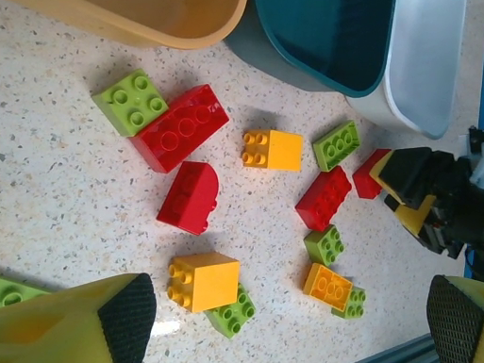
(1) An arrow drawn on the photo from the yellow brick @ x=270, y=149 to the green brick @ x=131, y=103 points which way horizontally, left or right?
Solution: left
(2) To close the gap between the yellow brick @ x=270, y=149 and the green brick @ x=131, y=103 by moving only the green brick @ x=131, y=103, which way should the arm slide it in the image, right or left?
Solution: right
